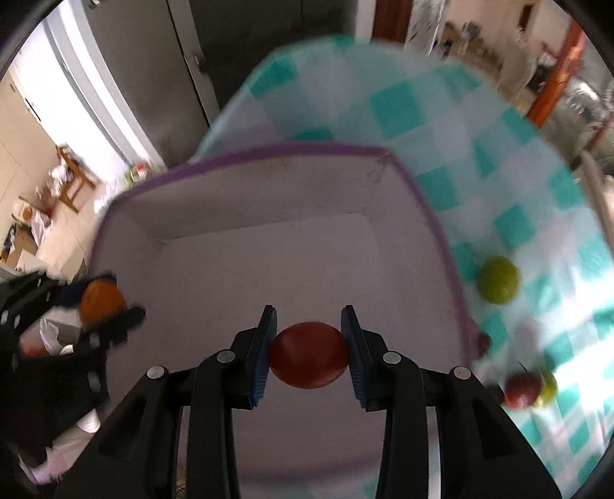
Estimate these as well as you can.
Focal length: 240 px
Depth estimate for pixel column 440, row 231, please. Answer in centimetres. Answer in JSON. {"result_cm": 15.9}
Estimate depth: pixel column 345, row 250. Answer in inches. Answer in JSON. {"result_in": 10.7}
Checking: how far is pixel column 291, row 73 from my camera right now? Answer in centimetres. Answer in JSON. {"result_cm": 17.0}
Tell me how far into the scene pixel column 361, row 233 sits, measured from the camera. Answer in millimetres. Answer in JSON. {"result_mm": 277}
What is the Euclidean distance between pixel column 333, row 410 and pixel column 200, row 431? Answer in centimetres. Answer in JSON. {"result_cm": 20.6}
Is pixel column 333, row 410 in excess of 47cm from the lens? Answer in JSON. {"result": false}
